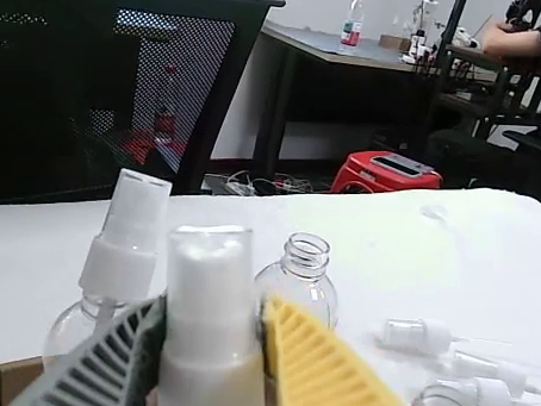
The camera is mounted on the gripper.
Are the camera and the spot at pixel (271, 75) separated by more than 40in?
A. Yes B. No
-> A
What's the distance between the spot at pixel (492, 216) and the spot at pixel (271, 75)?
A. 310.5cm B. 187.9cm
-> B
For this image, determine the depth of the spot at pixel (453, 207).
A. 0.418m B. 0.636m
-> B
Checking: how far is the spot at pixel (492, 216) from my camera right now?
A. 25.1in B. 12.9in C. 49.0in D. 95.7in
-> A
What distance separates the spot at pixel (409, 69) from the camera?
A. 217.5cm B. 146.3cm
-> A
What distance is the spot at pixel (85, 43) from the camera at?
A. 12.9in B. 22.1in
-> B
